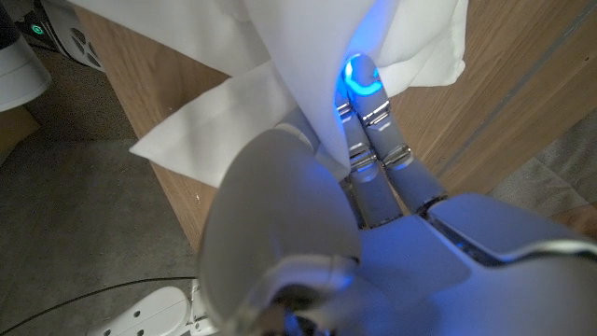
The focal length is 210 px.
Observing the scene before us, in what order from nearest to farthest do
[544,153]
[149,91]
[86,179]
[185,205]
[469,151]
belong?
[149,91]
[185,205]
[469,151]
[544,153]
[86,179]

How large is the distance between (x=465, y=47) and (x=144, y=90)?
1.018ft

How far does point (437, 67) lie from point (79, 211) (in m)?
1.190

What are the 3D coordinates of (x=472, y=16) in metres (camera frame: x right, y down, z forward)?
(0.164, -0.141, 0.196)

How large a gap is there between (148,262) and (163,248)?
0.059 meters

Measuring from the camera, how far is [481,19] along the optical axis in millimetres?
201

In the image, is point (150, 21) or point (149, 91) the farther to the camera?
point (149, 91)

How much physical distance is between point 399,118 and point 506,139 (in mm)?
277

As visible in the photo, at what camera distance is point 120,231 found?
0.797 metres

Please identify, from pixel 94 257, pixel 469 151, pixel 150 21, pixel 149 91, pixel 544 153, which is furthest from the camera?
pixel 94 257

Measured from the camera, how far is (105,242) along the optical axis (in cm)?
76.8

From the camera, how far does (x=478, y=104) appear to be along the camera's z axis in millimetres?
290

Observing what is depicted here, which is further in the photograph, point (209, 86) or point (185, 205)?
point (185, 205)

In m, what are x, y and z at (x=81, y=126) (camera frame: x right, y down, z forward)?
(-0.990, -0.217, 0.939)

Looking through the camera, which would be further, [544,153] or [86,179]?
[86,179]

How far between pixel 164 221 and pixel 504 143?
1.067 m

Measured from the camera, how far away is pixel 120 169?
3.086 feet

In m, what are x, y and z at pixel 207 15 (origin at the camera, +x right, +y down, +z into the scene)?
(-0.062, -0.100, 0.138)

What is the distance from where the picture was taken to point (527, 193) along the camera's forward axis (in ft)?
1.631

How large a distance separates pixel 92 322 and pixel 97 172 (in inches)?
22.60

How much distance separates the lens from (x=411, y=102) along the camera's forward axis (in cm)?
25.4

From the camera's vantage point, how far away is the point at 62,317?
632 mm

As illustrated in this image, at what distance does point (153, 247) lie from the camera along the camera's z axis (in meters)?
0.784
